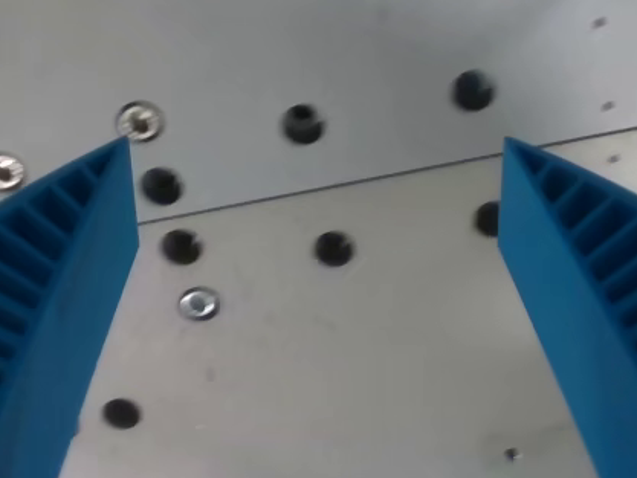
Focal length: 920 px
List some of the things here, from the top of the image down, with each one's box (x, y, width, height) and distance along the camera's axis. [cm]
- silver metal screw: [116, 101, 49, 41]; 37.9 cm
- silver metal screw: [179, 287, 42, 34]; 41.8 cm

